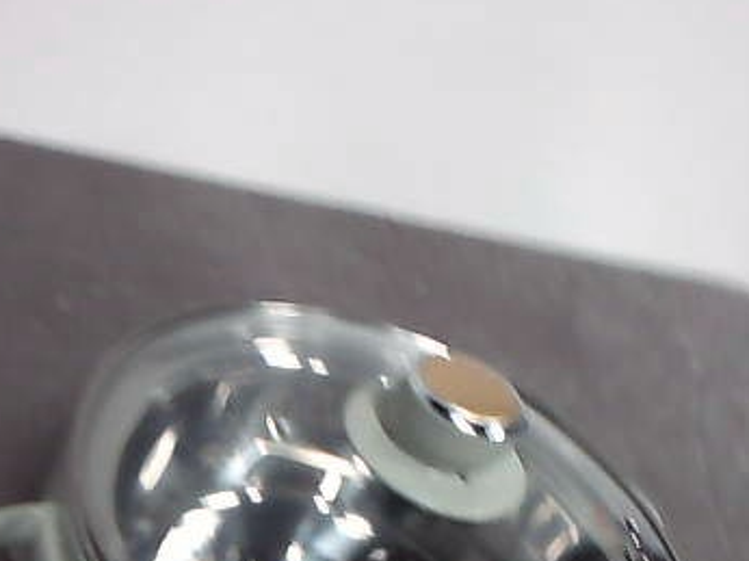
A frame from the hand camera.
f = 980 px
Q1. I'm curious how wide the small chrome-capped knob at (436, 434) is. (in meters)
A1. around 0.054 meters

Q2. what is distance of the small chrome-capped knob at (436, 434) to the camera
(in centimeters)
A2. around 31.5 centimeters

